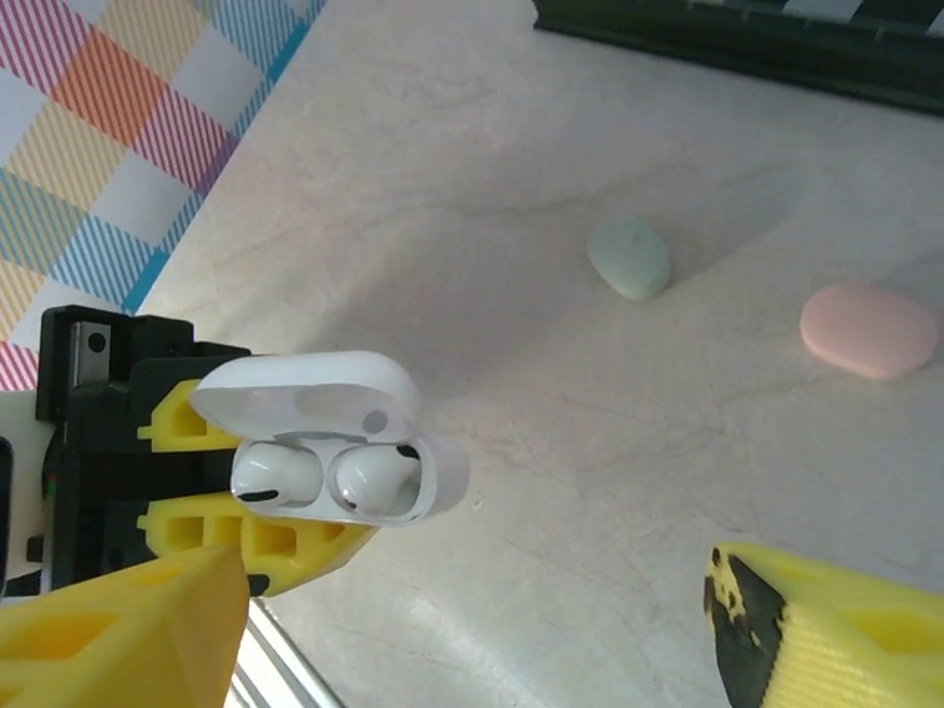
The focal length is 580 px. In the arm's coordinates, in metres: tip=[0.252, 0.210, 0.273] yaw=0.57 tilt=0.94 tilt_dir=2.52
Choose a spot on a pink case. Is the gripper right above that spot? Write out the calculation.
Pink case: pixel (873, 332)
Where the gripper would land: (698, 586)
Error right in the picture: about 0.105 m
Error up in the picture: about 0.116 m
Picture right, in the arm's axes = (cos(yaw), sin(yaw)) = (cos(0.57), sin(0.57)) = (0.842, 0.540)
Picture up, in the arm's axes = (-sin(yaw), cos(yaw)) = (-0.540, 0.842)
Move = error right * picture right + error up * picture up = 0.105 * (0.842, 0.540) + 0.116 * (-0.540, 0.842) = (0.026, 0.154) m
Target = tip + move = (0.252, 0.210) + (0.026, 0.154) = (0.278, 0.364) m
Length of the move = sqrt(0.026^2 + 0.154^2) = 0.156 m
Lined up (within 0.02 m)? 0.156 >= 0.02, so no
